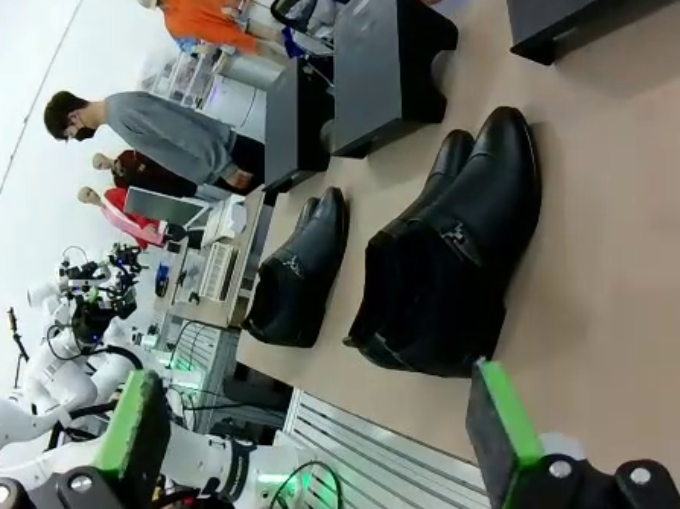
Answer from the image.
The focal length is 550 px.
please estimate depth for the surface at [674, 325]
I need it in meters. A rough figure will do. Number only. 0.3
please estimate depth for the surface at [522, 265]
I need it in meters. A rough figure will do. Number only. 0.5
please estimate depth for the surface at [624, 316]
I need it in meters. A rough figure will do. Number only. 0.4
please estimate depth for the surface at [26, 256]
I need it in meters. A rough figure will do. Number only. 4.2
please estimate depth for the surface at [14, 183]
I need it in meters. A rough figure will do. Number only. 4.1
